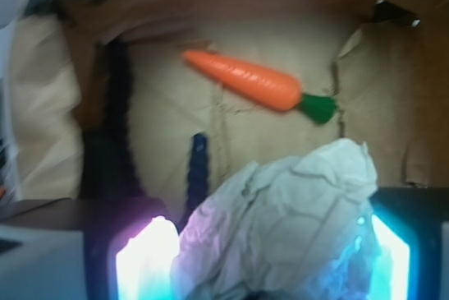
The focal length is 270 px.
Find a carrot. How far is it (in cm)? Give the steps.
Pixel: (287, 95)
Edges: (185, 60), (335, 109)
Size in pixels = √((335 - 185)² + (109 - 60)²) = 158 px
Actual size ≈ 13.1 cm
Distance = focal length · actual size / size in pixels = 270 · 13.1 / 158 = 22.4 cm
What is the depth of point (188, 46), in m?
0.23
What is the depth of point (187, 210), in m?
0.21
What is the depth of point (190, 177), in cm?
21.9
